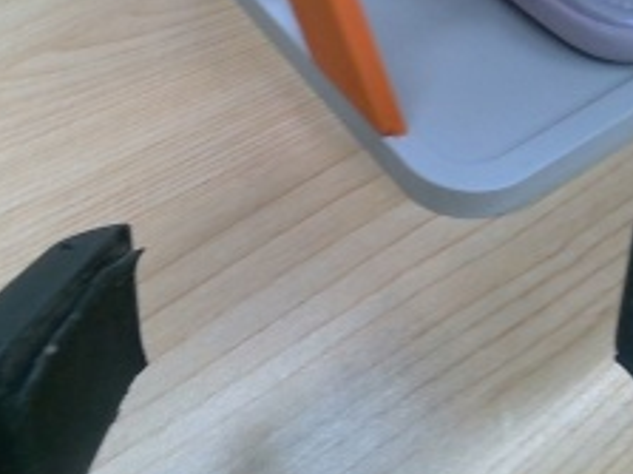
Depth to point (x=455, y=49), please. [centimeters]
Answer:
approx. 18.3 cm
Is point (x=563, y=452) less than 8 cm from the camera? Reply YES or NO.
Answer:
NO
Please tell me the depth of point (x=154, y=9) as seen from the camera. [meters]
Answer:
approx. 0.219 m
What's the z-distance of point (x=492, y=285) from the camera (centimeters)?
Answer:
approx. 15.4 cm
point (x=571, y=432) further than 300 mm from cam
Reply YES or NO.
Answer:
NO
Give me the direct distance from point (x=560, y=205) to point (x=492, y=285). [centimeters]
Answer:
approx. 3.1 cm
